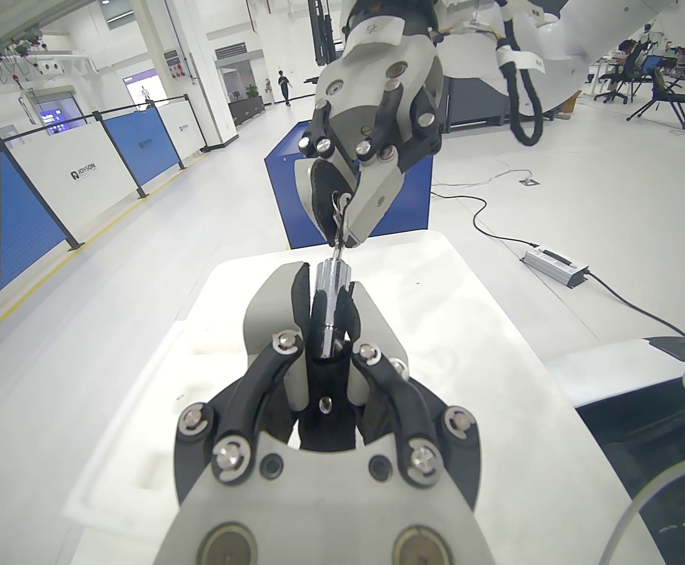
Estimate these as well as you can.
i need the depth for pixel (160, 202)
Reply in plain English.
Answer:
Looking through the camera, pixel (160, 202) is about 341.5 centimetres away.
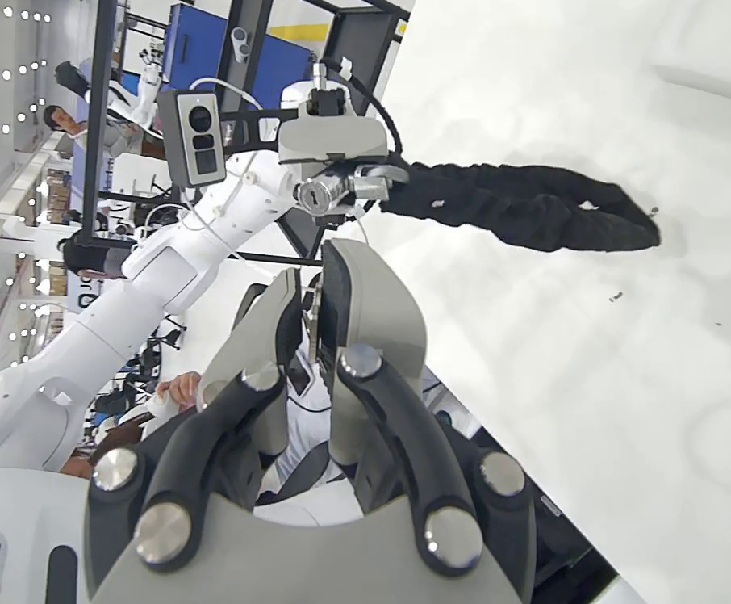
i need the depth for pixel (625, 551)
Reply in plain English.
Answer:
Looking through the camera, pixel (625, 551) is about 37.1 centimetres away.
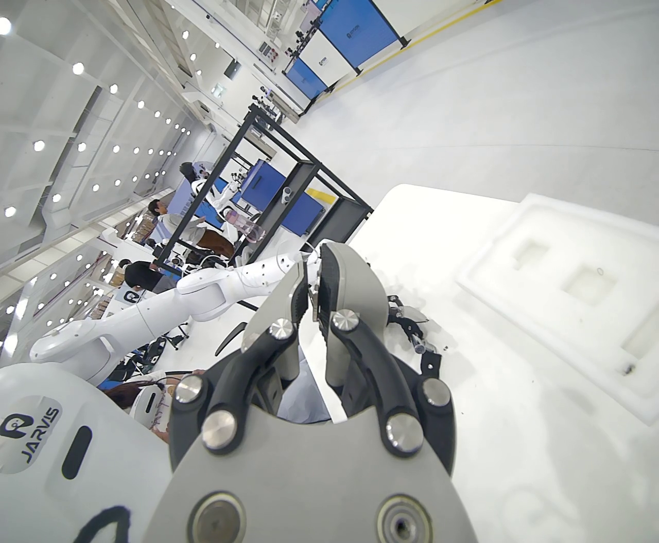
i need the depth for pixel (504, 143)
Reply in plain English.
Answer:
Looking through the camera, pixel (504, 143) is about 130.4 centimetres away.
